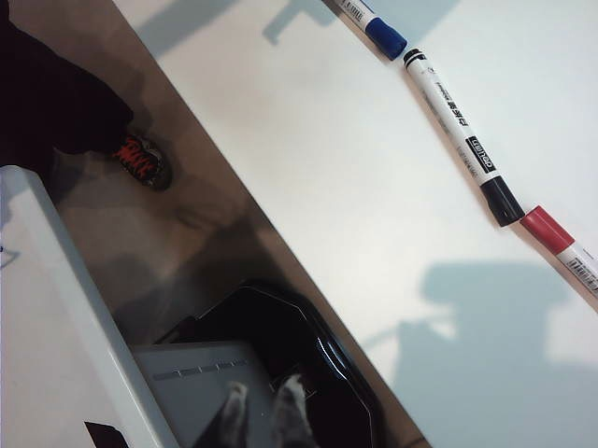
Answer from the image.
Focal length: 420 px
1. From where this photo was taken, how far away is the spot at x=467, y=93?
31.4 centimetres
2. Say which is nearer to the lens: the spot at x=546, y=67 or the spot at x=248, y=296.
The spot at x=546, y=67
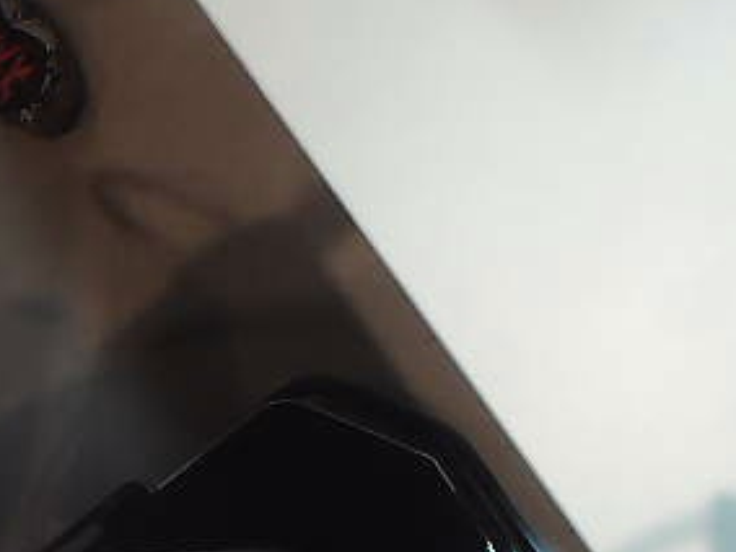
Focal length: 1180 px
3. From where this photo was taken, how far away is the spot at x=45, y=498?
131.9 centimetres
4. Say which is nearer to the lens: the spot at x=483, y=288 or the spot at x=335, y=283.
The spot at x=483, y=288
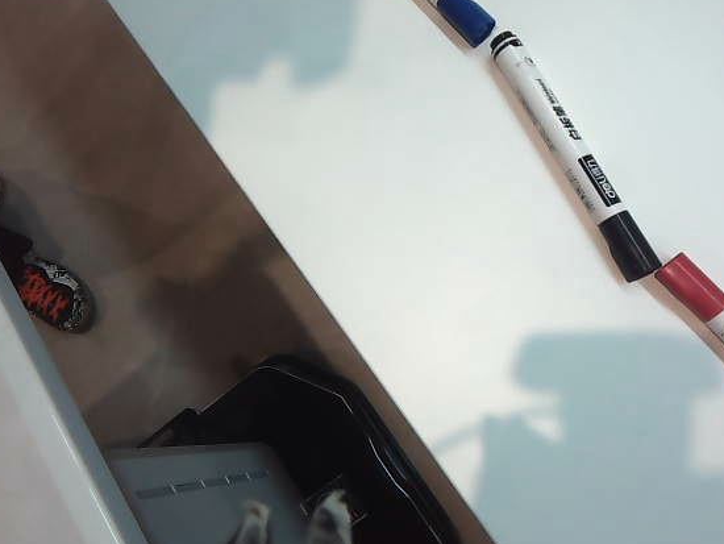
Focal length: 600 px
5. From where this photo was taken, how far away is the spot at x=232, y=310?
125.5 centimetres
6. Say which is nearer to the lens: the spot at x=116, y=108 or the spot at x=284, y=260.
The spot at x=284, y=260
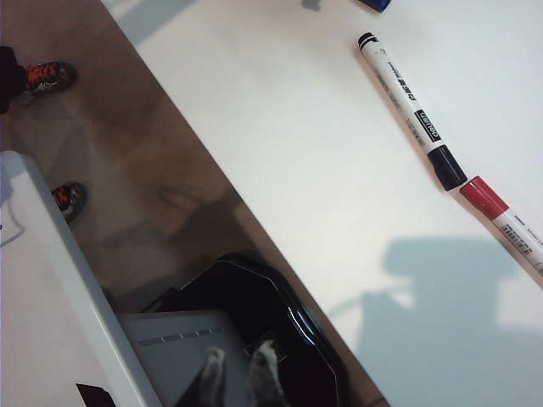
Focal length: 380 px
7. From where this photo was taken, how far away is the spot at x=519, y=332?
26.7 centimetres
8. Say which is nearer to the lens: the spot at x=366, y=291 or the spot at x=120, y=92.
The spot at x=366, y=291
